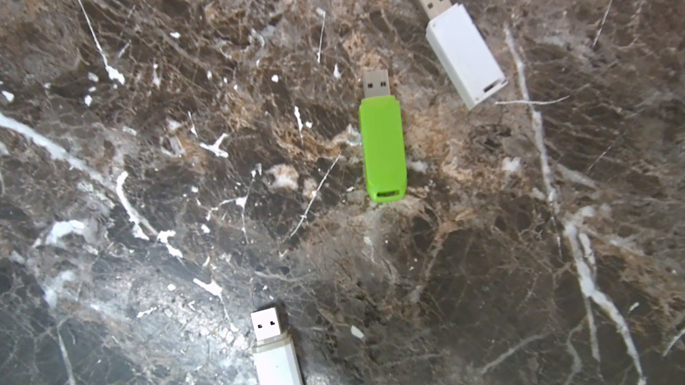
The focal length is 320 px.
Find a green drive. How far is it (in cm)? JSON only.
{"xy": [381, 147], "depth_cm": 14.3}
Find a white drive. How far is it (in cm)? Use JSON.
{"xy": [461, 48], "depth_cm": 14.3}
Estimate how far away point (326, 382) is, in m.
0.152
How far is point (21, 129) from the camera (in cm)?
15.1
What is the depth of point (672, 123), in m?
0.151
